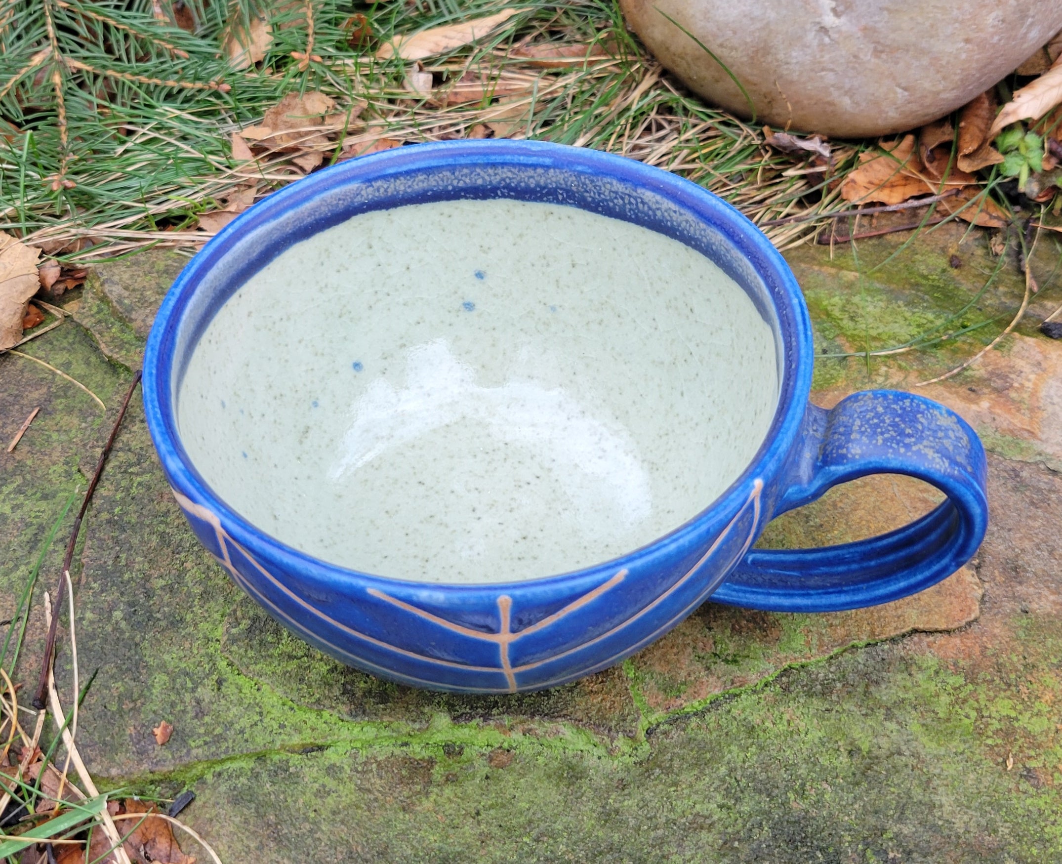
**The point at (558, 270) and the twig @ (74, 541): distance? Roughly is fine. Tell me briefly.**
I'd say 125 mm.

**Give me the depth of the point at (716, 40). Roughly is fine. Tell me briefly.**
It's 416 mm away.

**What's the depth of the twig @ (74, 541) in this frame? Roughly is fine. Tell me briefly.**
It's 330 mm away.

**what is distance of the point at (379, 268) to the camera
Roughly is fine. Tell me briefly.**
323 mm from the camera.

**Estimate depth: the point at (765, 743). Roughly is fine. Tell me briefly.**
The depth is 293 mm.

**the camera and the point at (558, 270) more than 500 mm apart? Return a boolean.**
false

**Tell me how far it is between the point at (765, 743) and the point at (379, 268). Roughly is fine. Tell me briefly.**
130 mm or so.

